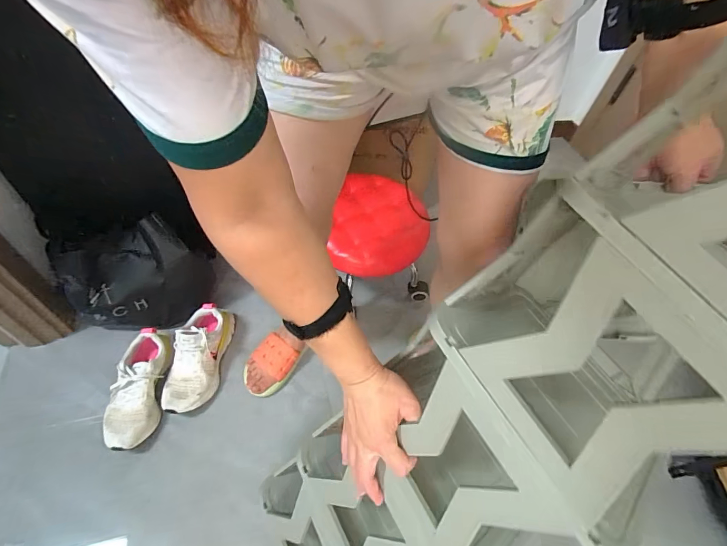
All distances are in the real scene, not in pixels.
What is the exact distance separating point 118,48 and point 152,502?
33.08 inches

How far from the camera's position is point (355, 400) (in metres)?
0.423

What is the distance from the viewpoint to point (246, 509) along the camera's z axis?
2.524 ft

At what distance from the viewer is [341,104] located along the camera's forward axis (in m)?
0.485

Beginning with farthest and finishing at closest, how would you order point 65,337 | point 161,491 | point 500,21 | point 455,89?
point 65,337
point 161,491
point 455,89
point 500,21

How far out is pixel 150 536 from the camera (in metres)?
0.715

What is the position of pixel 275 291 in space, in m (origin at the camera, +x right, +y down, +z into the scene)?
(-0.076, 0.016, 0.327)

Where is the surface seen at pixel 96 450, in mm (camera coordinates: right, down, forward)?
(-637, 424, 909)

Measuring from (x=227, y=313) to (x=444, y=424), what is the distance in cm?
72.5

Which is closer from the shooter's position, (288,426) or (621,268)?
(621,268)

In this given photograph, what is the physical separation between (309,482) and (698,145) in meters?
0.644

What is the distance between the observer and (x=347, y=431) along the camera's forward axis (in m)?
0.441

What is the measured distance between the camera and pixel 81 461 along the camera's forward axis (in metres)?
0.880

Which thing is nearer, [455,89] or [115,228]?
[455,89]

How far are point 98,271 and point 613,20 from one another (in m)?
0.970

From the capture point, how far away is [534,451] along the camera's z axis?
1.055 feet

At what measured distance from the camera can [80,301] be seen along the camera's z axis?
0.831 meters

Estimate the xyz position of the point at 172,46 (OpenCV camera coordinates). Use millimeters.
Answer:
(-96, -113, 190)

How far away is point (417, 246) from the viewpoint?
93.7cm

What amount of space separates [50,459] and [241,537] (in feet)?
1.546

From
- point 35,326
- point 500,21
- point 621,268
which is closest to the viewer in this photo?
point 500,21

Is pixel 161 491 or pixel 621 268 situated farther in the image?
pixel 161 491

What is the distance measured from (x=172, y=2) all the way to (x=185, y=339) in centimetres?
77.0
